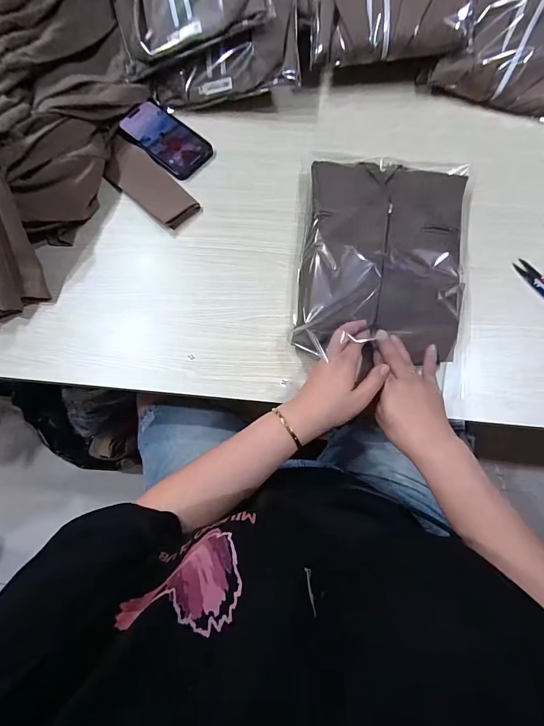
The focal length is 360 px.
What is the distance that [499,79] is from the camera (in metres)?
0.57

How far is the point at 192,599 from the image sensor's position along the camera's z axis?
7.95 inches

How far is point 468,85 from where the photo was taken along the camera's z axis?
0.58m

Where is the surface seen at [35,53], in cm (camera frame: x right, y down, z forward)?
(-32.1, -41.9, 48.3)

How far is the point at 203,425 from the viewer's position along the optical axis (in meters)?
0.61

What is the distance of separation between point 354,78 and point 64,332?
0.65 meters

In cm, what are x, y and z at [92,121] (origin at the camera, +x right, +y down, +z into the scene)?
(-28.1, -37.7, 55.5)

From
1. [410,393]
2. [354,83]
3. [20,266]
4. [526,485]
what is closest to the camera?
[410,393]

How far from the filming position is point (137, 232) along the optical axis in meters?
0.56

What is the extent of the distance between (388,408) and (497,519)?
0.15 m

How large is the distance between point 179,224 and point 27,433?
42.78 inches

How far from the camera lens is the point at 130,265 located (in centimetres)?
55.6

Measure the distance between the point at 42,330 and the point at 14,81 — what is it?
1.093ft

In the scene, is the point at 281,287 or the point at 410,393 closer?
the point at 410,393

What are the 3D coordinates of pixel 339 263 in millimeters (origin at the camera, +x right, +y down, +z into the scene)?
(91, -135, 482)

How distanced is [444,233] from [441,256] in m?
0.04

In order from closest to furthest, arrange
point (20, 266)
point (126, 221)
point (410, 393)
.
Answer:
point (410, 393) → point (20, 266) → point (126, 221)

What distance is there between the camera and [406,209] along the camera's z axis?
50.7cm

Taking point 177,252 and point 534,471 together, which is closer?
point 177,252

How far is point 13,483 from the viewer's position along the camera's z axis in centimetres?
120.0

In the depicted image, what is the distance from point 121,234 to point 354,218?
36.0cm

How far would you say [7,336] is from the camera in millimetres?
525

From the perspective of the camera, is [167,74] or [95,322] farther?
[167,74]
